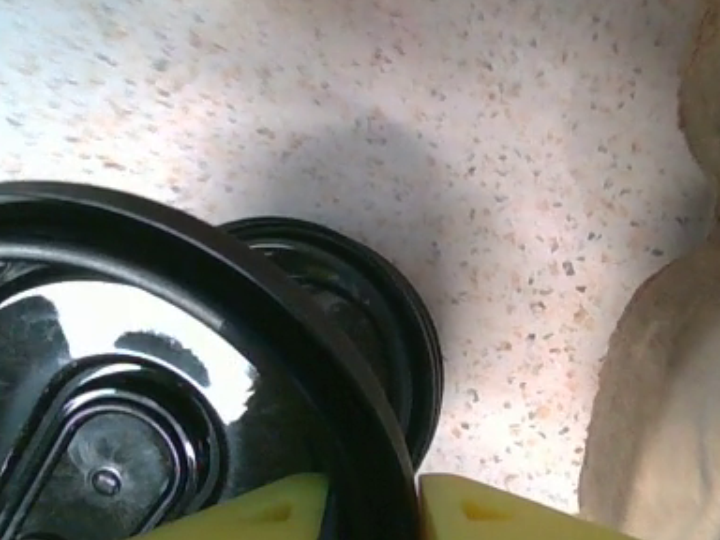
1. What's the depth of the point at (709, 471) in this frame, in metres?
About 0.131 metres.
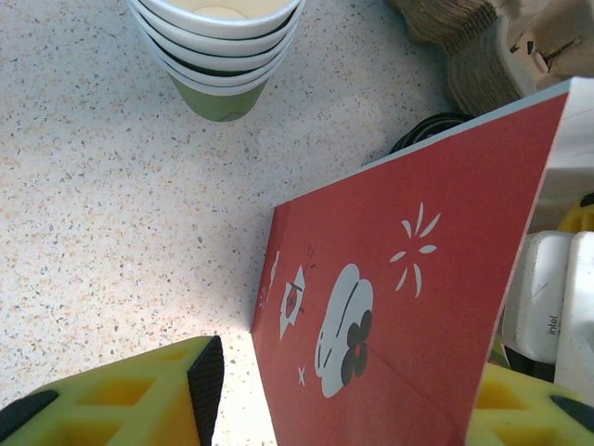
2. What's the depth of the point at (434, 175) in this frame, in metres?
About 0.071 metres.
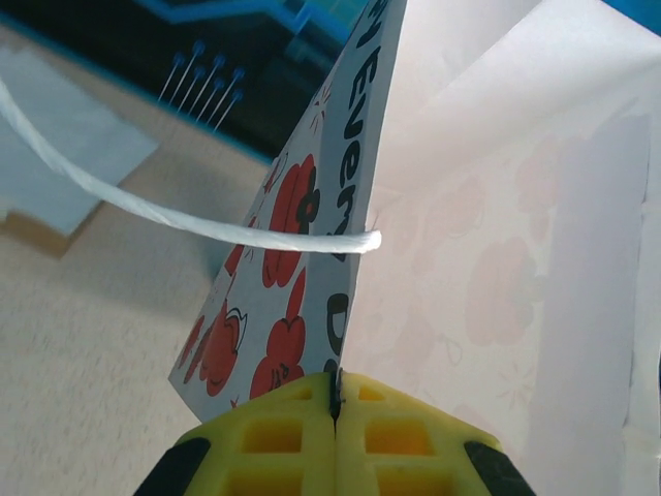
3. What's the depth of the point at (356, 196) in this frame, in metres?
About 0.106 metres.
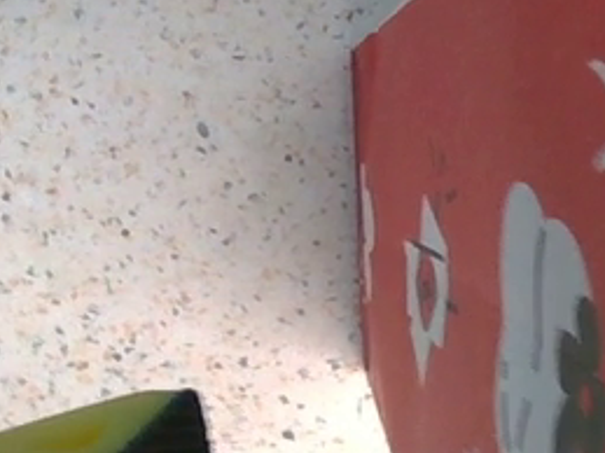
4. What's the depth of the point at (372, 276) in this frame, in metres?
About 0.268 metres.
